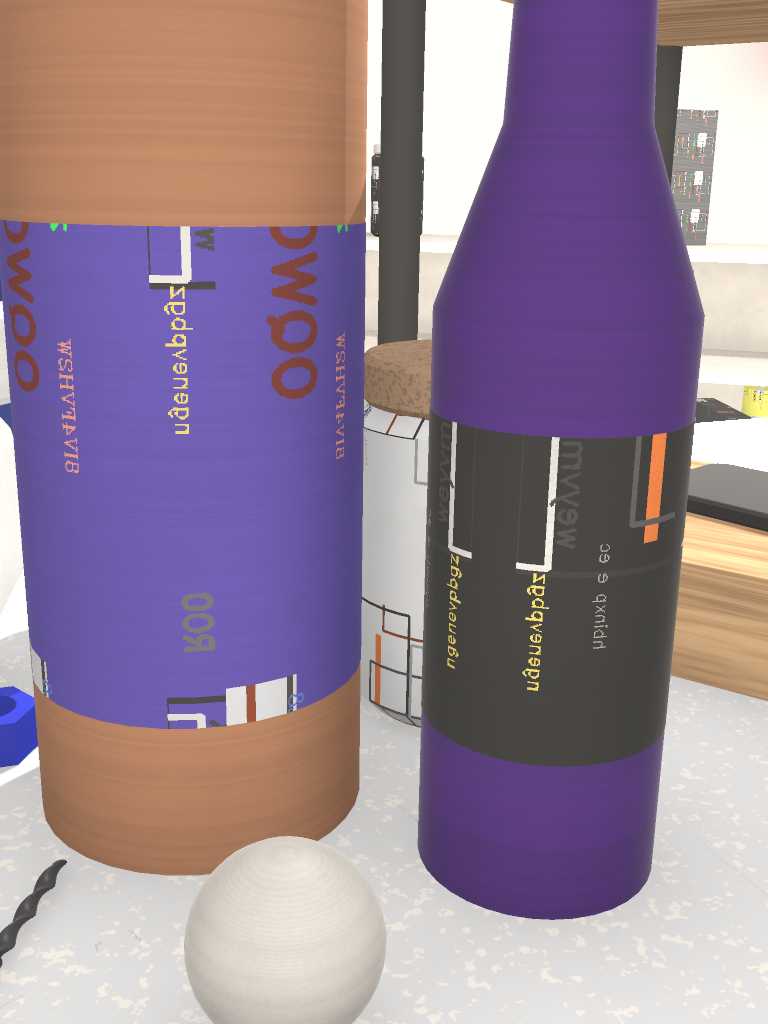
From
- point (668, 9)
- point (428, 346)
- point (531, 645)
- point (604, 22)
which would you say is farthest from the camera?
point (668, 9)

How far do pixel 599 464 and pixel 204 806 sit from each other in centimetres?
12.6

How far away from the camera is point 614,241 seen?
0.732 ft

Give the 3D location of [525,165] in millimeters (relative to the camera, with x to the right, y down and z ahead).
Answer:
(29, -71, 228)

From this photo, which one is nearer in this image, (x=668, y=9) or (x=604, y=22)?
(x=604, y=22)

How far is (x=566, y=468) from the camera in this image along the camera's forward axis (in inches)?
9.06

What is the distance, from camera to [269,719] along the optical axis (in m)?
0.270

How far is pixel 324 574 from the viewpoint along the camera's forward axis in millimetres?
271

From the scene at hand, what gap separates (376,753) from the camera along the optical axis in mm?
335

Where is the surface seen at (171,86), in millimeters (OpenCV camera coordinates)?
(-43, -85, 224)

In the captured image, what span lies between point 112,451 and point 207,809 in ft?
0.297

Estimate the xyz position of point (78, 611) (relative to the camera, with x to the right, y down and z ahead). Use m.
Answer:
(-0.071, 0.023, 0.261)

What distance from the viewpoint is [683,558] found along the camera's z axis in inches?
18.13

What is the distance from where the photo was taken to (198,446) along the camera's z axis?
245 mm

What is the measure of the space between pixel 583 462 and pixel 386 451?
106mm

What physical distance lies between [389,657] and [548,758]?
4.02 inches

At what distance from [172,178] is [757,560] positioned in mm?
316

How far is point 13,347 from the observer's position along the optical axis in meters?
0.258

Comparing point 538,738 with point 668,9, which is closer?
point 538,738

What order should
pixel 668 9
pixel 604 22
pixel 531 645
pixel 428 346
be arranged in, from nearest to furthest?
pixel 604 22
pixel 531 645
pixel 428 346
pixel 668 9

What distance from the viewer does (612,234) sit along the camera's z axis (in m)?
0.223

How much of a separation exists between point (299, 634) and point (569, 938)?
93 millimetres
